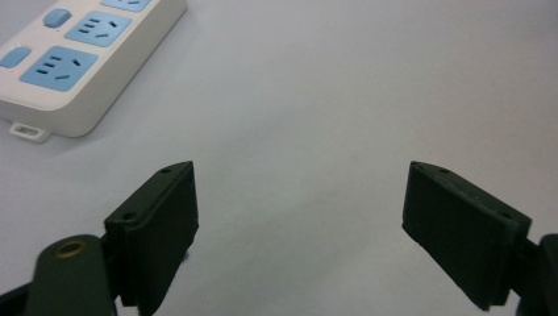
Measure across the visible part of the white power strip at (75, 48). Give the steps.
True span: about 7.6 cm
Endpoints: (37, 19), (125, 87)
Apparent span = sqrt((125 - 37)^2 + (87 - 19)^2) = 111 px
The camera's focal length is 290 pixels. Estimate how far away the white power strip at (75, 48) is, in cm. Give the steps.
Depth = focal length * true span / apparent span = 290 * 7.6 / 111 = 19.9 cm
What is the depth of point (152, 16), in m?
0.22
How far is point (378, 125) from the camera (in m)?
0.20
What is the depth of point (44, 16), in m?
0.20
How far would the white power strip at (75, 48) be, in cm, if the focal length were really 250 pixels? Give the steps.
Depth = focal length * true span / apparent span = 250 * 7.6 / 111 = 17.1 cm
